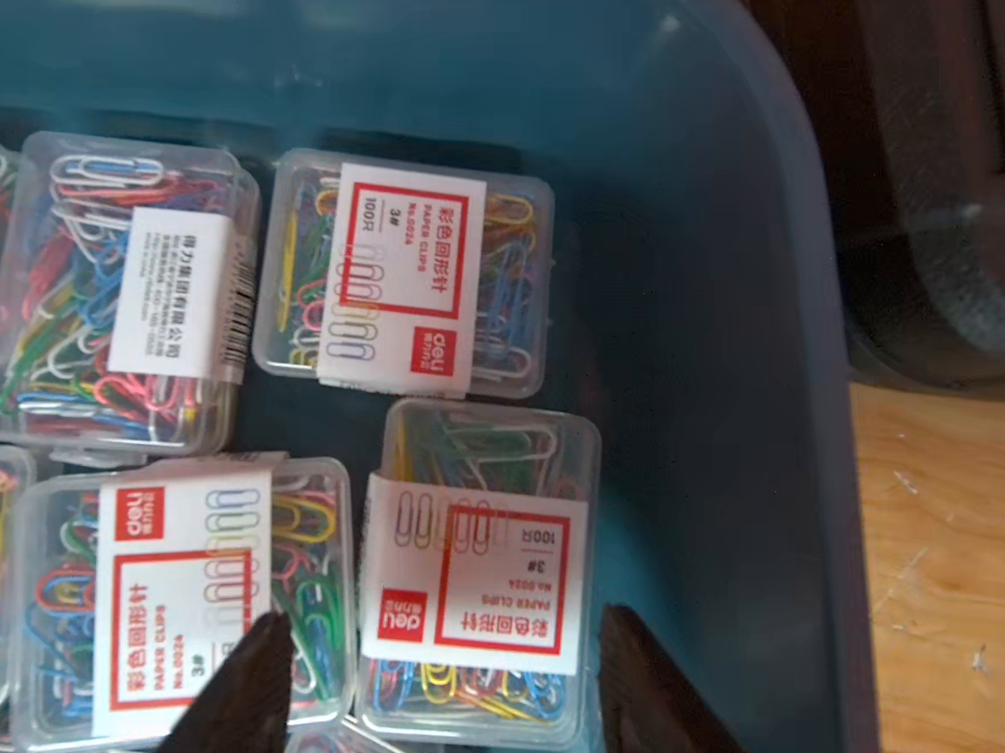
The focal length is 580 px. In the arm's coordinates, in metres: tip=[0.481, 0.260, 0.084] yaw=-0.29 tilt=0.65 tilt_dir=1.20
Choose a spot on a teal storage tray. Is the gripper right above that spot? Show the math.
Teal storage tray: pixel (719, 240)
Going straight down, the gripper lands at: (443, 587)
Gap right in the picture: about 0.052 m
Gap up in the picture: about 0.068 m
Picture right, in the arm's axes = (cos(yaw), sin(yaw)) = (cos(-0.29), sin(-0.29)) = (0.958, -0.286)
Picture up, in the arm's axes = (-sin(yaw), cos(yaw)) = (0.286, 0.958)
Move = gap right * picture right + gap up * picture up = 0.052 * (0.958, -0.286) + 0.068 * (0.286, 0.958) = (0.069, 0.050) m
Goal = tip + move = (0.481, 0.260) + (0.069, 0.050) = (0.550, 0.310) m
Distance to move = sqrt(0.069^2 + 0.050^2) = 0.085 m
Lined up (within 0.02 m)? 0.085 >= 0.02, so no
